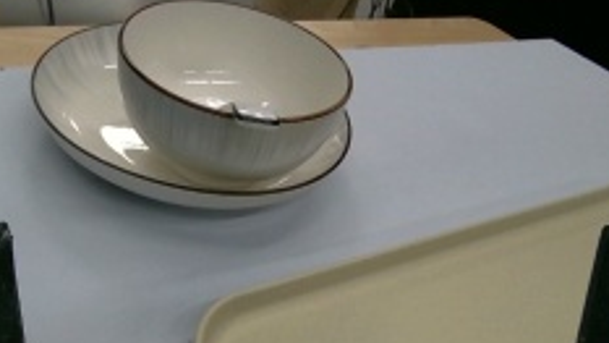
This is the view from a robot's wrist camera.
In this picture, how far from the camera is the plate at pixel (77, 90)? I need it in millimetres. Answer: 329
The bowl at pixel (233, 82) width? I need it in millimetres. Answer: 108
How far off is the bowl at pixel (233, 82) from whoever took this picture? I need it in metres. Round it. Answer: 0.32
